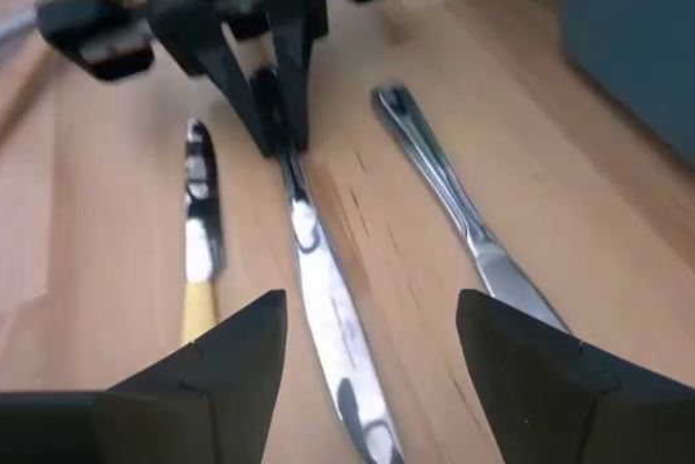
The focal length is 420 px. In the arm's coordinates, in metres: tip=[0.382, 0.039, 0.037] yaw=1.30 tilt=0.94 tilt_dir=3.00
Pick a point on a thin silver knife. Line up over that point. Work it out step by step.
Thin silver knife: pixel (510, 285)
Where the gripper would land: (392, 360)
Error right in the picture ≈ 0.046 m
Error up in the picture ≈ 0.025 m
Picture right, in the arm's axes = (cos(yaw), sin(yaw)) = (cos(1.30), sin(1.30)) = (0.267, 0.964)
Picture up, in the arm's axes = (-sin(yaw), cos(yaw)) = (-0.964, 0.267)
Move = error right × picture right + error up × picture up = 0.046 × (0.267, 0.964) + 0.025 × (-0.964, 0.267) = (-0.012, 0.051) m
Target = tip + move = (0.382, 0.039) + (-0.012, 0.051) = (0.370, 0.090) m
Length of the move = √((-0.012)² + 0.051²) = 0.052 m
Lined up already (within 0.02 m)? 0.052 ≥ 0.02, so no
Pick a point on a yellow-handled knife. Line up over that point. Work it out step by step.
Yellow-handled knife: pixel (203, 227)
Where the gripper would land: (392, 360)
Error right in the picture ≈ -0.083 m
Error up in the picture ≈ 0.064 m
Picture right, in the arm's axes = (cos(yaw), sin(yaw)) = (cos(1.30), sin(1.30)) = (0.267, 0.964)
Picture up, in the arm's axes = (-sin(yaw), cos(yaw)) = (-0.964, 0.267)
Move = error right × picture right + error up × picture up = -0.083 × (0.267, 0.964) + 0.064 × (-0.964, 0.267) = (-0.084, -0.063) m
Target = tip + move = (0.382, 0.039) + (-0.084, -0.063) = (0.298, -0.024) m
Length of the move = √((-0.084)² + (-0.063)²) = 0.105 m
Lined up already (within 0.02 m)? 0.105 ≥ 0.02, so no
